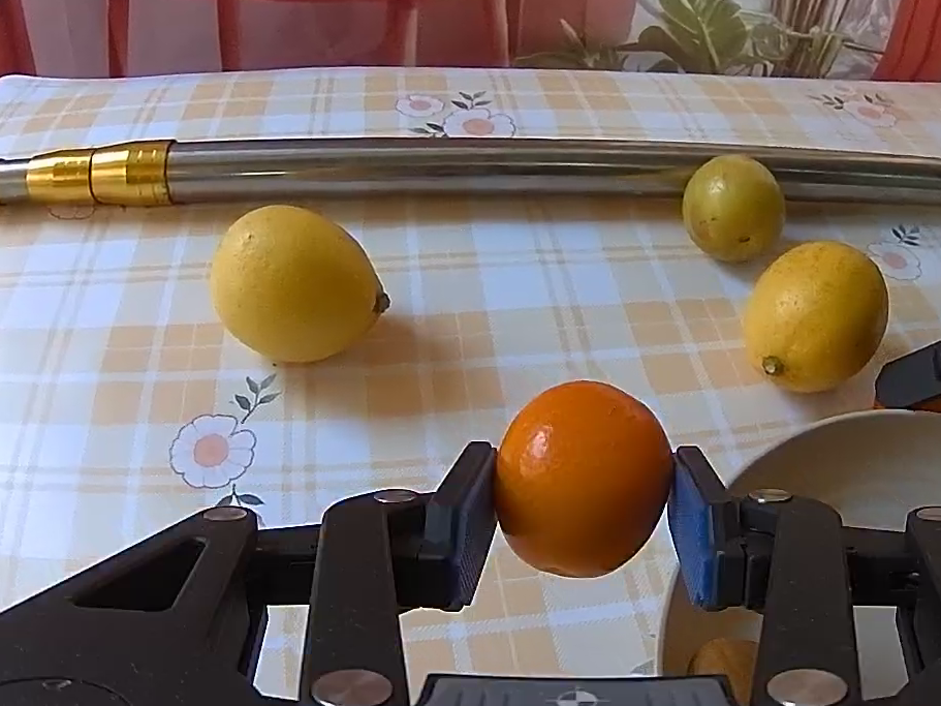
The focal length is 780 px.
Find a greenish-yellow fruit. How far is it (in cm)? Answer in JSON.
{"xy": [291, 281], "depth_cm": 24.6}
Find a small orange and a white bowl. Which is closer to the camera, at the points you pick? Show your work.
Small orange: at (584, 463), depth: about 13.9 cm
White bowl: at (882, 463), depth: about 25.8 cm
Depths: 13.9 < 25.8
Closer to the camera: small orange
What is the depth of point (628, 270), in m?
0.342
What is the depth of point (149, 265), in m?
0.301
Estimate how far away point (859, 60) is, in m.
0.801
